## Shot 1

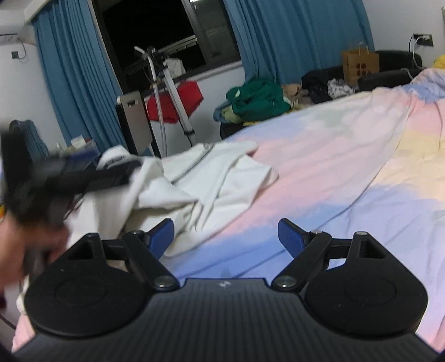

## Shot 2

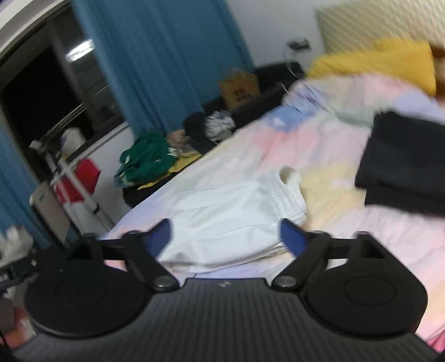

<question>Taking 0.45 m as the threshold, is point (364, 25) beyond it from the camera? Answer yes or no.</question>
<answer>Yes</answer>
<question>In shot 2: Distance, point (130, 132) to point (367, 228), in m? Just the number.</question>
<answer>1.784</answer>
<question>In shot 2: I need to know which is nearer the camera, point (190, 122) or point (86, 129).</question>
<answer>point (190, 122)</answer>
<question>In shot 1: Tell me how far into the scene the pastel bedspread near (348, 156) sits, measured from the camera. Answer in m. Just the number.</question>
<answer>0.367</answer>
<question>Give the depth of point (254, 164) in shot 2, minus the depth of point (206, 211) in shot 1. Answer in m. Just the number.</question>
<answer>0.300</answer>
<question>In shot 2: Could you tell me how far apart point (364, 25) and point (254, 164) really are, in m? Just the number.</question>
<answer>0.952</answer>
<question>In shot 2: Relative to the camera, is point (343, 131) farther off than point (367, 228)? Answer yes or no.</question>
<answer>Yes</answer>
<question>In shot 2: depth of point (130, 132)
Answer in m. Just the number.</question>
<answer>1.630</answer>
